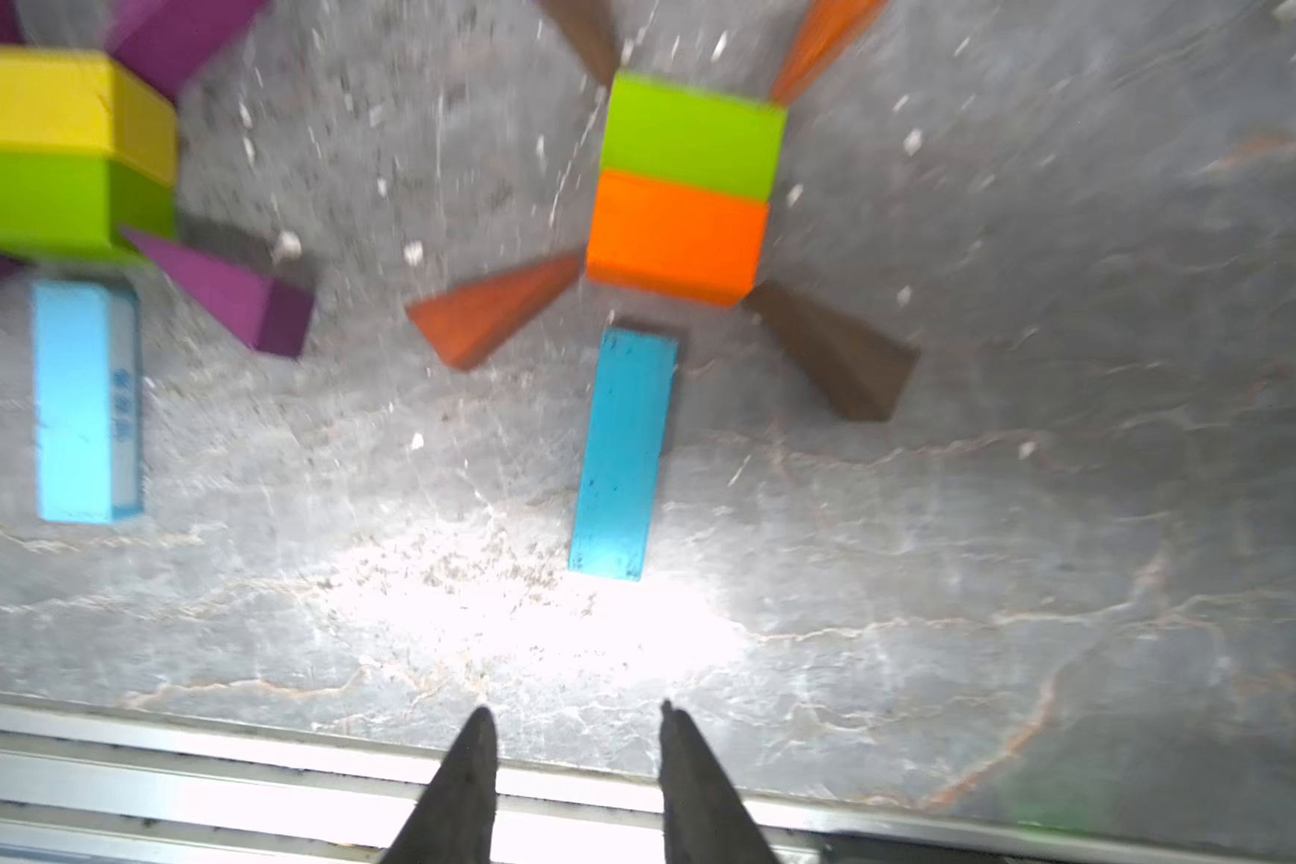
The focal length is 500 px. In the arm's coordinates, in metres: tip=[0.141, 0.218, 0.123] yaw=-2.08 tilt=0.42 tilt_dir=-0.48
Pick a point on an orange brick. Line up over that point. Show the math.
Orange brick: pixel (674, 235)
Going straight down, the gripper lands at: (593, 571)
Error right in the image ≈ 0.027 m
Error up in the image ≈ 0.116 m
Image right, in the arm's axes = (cos(yaw), sin(yaw)) = (cos(-2.08), sin(-2.08)) = (-0.487, -0.873)
Image up, in the arm's axes = (-sin(yaw), cos(yaw)) = (0.873, -0.487)
Move = error right × image right + error up × image up = 0.027 × (-0.487, -0.873) + 0.116 × (0.873, -0.487) = (0.088, -0.080) m
New position = tip + move = (0.141, 0.218) + (0.088, -0.080) = (0.229, 0.138) m
Length of the move = √(0.088² + (-0.080)²) = 0.119 m
Lined up to begin with (within 0.02 m)? 0.119 ≥ 0.02, so no
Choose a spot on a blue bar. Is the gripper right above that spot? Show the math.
Blue bar: pixel (626, 454)
Going straight down, the gripper lands at: (593, 571)
Error right in the image ≈ 0.011 m
Error up in the image ≈ 0.043 m
Image right, in the arm's axes = (cos(yaw), sin(yaw)) = (cos(-2.08), sin(-2.08)) = (-0.487, -0.873)
Image up, in the arm's axes = (-sin(yaw), cos(yaw)) = (0.873, -0.487)
Move = error right × image right + error up × image up = 0.011 × (-0.487, -0.873) + 0.043 × (0.873, -0.487) = (0.032, -0.031) m
New position = tip + move = (0.141, 0.218) + (0.032, -0.031) = (0.173, 0.187) m
Length of the move = √(0.032² + (-0.031)²) = 0.045 m
Lined up (within 0.02 m)? 0.045 ≥ 0.02, so no
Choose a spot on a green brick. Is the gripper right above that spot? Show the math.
Green brick: pixel (696, 135)
Going straight down, the gripper lands at: (593, 571)
Error right in the image ≈ 0.034 m
Error up in the image ≈ 0.147 m
Image right, in the arm's axes = (cos(yaw), sin(yaw)) = (cos(-2.08), sin(-2.08)) = (-0.487, -0.873)
Image up, in the arm's axes = (-sin(yaw), cos(yaw)) = (0.873, -0.487)
Move = error right × image right + error up × image up = 0.034 × (-0.487, -0.873) + 0.147 × (0.873, -0.487) = (0.112, -0.101) m
New position = tip + move = (0.141, 0.218) + (0.112, -0.101) = (0.253, 0.117) m
Length of the move = √(0.112² + (-0.101)²) = 0.151 m
Lined up (within 0.02 m)? 0.151 ≥ 0.02, so no
